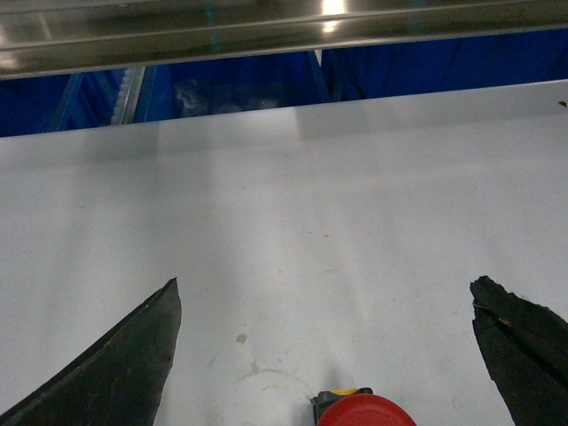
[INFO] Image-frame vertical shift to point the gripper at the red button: Down
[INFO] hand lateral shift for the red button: Right by 12 mm
